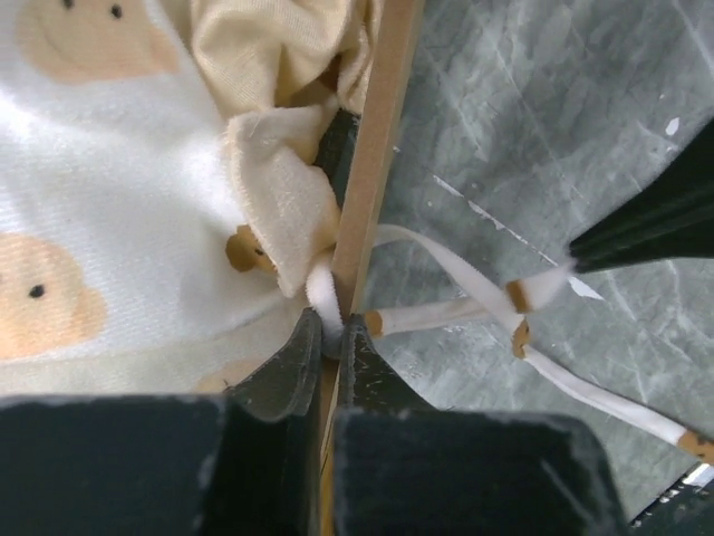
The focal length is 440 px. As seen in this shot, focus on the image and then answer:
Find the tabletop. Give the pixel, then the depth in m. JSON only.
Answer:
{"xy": [537, 101], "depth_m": 0.213}

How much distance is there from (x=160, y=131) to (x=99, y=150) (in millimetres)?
16

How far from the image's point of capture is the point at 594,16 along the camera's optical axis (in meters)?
0.203

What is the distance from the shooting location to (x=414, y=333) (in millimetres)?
245

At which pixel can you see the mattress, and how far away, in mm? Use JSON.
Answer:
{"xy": [100, 200], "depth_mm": 111}

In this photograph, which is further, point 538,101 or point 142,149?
point 538,101

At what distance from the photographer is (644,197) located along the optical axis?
4.29 inches

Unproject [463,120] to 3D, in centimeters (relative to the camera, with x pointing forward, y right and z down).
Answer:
(21.9, 5.5, -7.6)

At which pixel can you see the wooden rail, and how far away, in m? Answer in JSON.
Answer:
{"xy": [374, 168], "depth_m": 0.135}

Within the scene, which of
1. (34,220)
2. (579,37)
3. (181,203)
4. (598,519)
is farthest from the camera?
(579,37)

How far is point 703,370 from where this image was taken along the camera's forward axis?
0.230m

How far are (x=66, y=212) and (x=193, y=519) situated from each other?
0.333 feet

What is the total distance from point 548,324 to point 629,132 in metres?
0.104

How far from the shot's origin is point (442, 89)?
0.218 meters

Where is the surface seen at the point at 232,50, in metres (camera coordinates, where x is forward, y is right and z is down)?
(0.121, -0.034, -0.061)

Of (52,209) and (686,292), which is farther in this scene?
(686,292)

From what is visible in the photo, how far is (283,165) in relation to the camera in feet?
0.432

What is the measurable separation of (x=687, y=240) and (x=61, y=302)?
154mm

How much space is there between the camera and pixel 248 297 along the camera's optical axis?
0.149 meters

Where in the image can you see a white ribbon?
[445,259]

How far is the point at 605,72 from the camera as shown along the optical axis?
0.207 meters
